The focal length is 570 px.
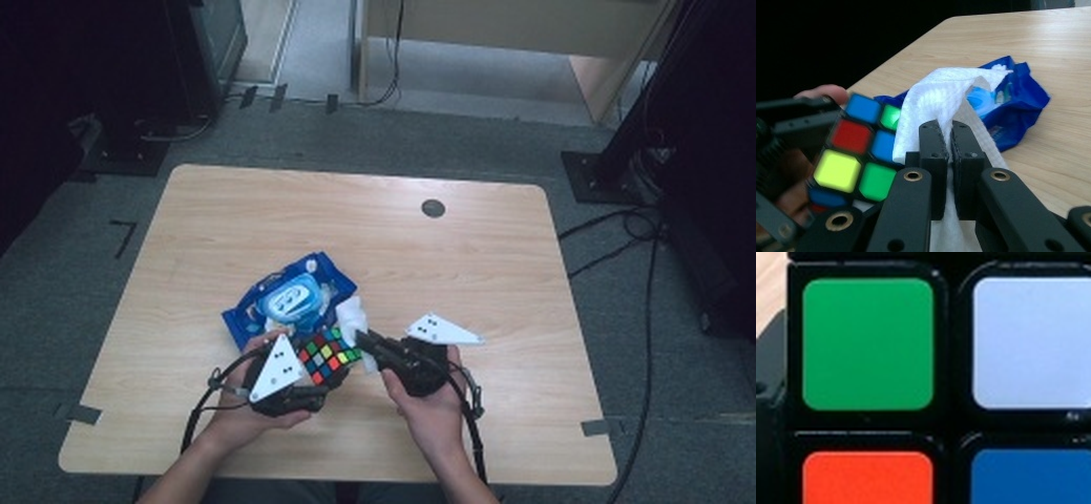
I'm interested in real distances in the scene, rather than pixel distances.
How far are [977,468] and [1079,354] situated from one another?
1.9cm

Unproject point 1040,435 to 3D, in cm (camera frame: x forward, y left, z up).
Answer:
(7.0, -1.5, -0.7)

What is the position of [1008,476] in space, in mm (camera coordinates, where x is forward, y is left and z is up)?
(71, -11, -12)

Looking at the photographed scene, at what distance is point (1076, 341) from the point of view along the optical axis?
0.069 metres

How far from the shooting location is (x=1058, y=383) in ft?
0.228

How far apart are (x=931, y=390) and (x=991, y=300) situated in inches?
0.53

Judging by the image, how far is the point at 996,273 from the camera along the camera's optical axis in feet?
0.225

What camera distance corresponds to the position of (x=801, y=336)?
0.234ft

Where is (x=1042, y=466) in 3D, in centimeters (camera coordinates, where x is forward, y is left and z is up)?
(7.0, -1.5, -1.1)

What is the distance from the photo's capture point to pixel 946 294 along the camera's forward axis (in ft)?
0.226

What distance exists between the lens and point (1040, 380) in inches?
2.74

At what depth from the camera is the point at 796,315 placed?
0.071m

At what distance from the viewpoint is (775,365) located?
0.083 metres

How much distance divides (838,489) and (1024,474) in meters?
0.023

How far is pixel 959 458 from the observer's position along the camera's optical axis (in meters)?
0.071

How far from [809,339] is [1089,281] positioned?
3.6 cm
